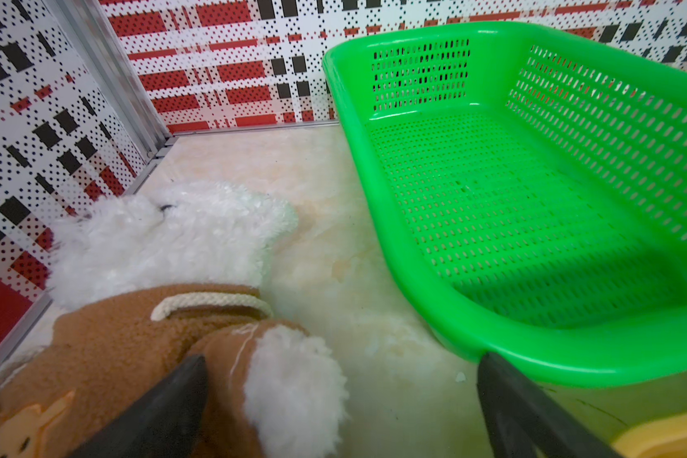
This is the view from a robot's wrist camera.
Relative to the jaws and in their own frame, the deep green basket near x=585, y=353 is 7.9 cm to the right, 0.9 cm up and 0.1 cm back.
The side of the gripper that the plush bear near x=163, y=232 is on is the left.
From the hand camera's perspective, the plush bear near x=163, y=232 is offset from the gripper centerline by 1.0 cm up.
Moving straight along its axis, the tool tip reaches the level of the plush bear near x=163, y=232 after 6.8 cm.
